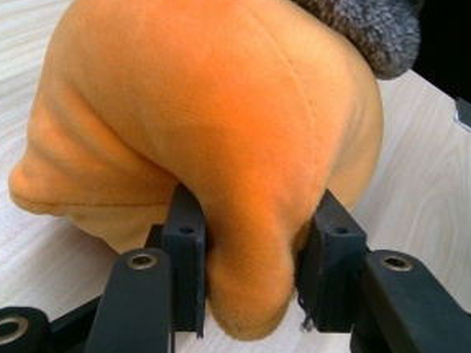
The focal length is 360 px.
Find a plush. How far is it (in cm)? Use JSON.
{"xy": [207, 89], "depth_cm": 7.0}
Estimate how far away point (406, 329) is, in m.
0.052
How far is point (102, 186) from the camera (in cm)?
9.8
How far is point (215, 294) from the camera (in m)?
0.082
